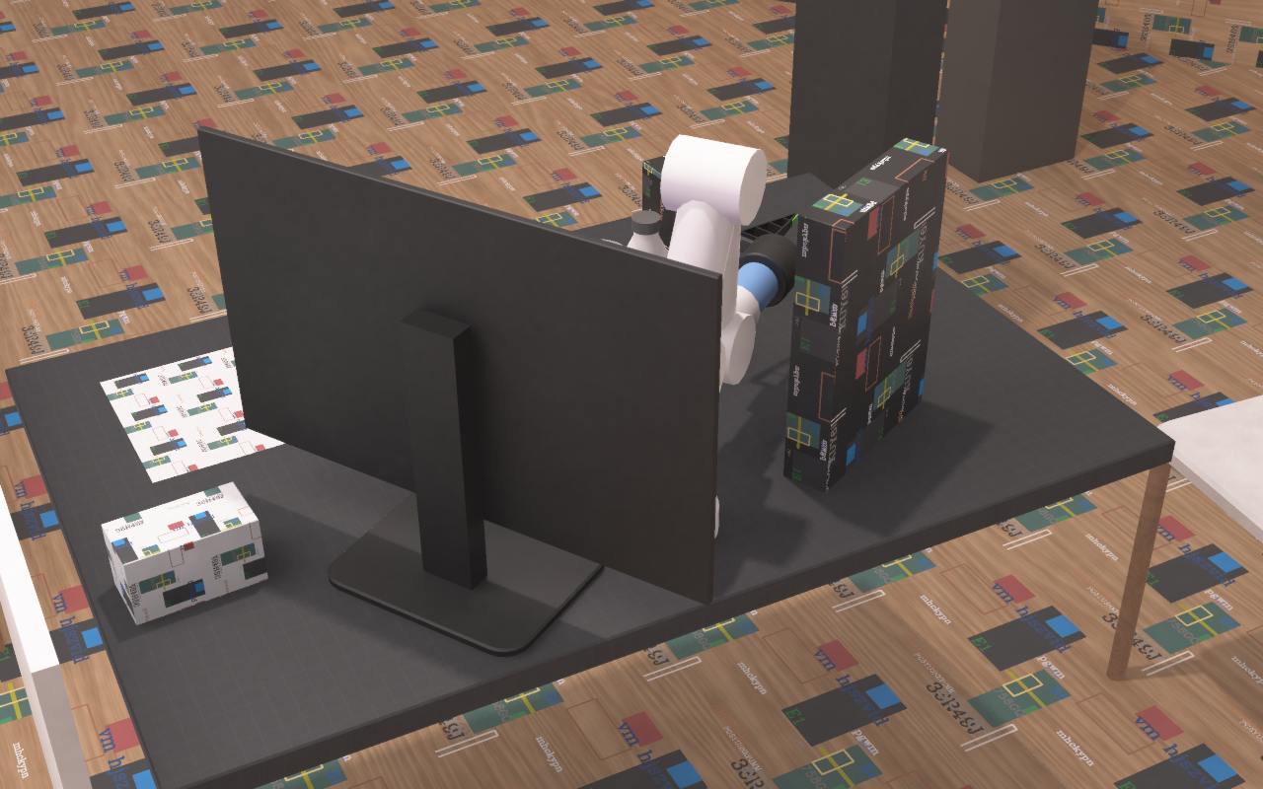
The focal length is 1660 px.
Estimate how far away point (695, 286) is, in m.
1.235
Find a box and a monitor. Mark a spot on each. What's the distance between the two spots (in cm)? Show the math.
Box: at (185, 552), depth ~ 147.7 cm
Monitor: at (474, 388), depth ~ 141.3 cm
Gap in the image plane ~ 30.2 cm
Depth gap = 147.7 - 141.3 = 6.4 cm
Distance = sqrt(gap in the image plane**2 + depth gap**2) = sqrt(30.2**2 + 6.4**2) = 30.9 cm
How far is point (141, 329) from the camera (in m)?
3.435
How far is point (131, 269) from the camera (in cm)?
364.5
